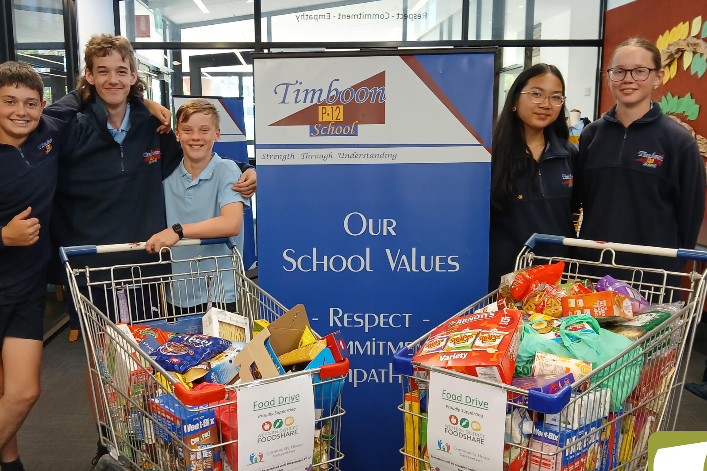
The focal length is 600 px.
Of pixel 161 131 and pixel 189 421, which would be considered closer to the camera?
pixel 189 421

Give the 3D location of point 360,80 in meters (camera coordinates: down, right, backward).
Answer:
(-0.53, 0.02, -2.07)

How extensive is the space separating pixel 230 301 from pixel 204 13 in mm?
6085

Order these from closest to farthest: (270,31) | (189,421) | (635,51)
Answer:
(189,421)
(635,51)
(270,31)

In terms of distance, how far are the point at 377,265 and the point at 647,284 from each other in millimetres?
851

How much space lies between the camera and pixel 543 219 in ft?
7.66

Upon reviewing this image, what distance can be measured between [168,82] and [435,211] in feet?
20.3

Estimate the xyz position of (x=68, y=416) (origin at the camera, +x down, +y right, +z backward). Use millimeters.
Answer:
(965, -1515, -3107)

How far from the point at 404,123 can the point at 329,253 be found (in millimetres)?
521

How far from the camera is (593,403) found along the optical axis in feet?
4.71

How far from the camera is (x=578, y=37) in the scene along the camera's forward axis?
24.7ft

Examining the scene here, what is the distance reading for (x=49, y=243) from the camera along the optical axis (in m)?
2.18

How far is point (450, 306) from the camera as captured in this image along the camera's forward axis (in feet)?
7.14

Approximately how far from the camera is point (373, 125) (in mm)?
2083

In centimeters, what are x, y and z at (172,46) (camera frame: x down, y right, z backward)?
(-232, -223, -734)

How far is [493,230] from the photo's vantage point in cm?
239

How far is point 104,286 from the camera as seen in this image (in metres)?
2.26

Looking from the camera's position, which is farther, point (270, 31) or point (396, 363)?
point (270, 31)

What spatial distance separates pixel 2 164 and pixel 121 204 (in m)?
0.42

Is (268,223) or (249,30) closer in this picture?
(268,223)

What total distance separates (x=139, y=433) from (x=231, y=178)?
41.9 inches

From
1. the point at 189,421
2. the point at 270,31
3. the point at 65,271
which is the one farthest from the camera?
the point at 270,31

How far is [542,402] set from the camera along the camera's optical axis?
1296 millimetres
